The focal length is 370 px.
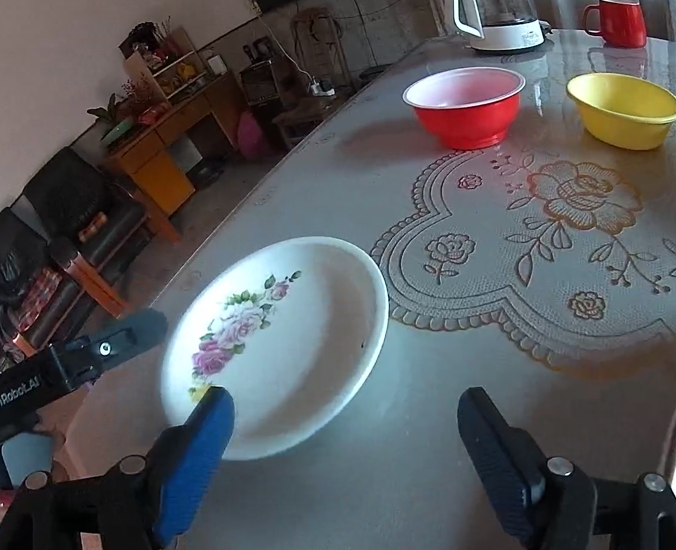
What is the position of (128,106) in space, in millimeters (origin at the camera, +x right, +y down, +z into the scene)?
(-1607, -1312, 2256)

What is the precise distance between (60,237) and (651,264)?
8.904 ft

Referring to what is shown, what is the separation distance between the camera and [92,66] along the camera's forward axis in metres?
2.032

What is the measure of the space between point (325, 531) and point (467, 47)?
733 mm

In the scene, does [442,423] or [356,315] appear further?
[356,315]

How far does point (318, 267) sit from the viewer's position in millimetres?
243

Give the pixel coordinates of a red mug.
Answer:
(617, 21)

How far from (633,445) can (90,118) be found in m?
3.162

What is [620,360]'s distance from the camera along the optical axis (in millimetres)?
135

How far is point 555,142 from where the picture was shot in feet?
0.880

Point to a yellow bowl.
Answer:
(626, 110)

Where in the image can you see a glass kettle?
[496,5]

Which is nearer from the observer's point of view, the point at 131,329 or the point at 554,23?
the point at 131,329

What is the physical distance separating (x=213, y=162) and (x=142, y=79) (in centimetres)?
98.4

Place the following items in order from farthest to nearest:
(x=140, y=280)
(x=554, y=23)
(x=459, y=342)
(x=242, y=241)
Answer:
(x=140, y=280) > (x=554, y=23) > (x=242, y=241) > (x=459, y=342)

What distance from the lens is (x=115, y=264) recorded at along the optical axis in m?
2.246

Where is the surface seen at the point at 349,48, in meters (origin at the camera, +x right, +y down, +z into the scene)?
(0.064, -1.393, 1.935)

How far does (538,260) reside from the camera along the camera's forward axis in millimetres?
196

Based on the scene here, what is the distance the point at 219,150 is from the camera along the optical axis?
2891 mm

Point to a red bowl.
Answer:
[466, 106]

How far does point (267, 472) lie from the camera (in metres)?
0.170
